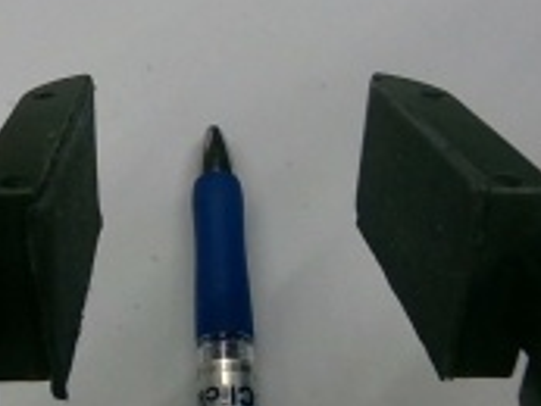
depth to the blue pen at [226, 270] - 14.2 cm
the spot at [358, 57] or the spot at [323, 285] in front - the spot at [323, 285]
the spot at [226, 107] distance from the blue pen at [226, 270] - 5.3 cm
